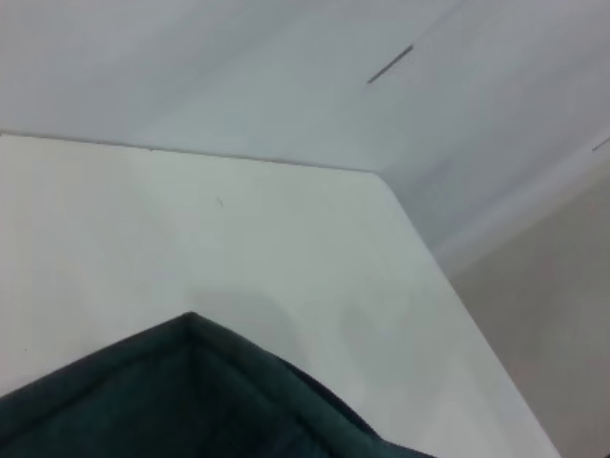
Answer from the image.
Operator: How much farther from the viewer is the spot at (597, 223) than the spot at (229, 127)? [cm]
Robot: 83.9 cm
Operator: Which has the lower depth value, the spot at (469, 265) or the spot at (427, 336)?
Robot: the spot at (427, 336)
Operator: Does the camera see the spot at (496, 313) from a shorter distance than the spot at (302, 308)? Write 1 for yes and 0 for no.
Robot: 0
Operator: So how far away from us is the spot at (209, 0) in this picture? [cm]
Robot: 47.4 cm
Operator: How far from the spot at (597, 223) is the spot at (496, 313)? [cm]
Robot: 21.9 cm
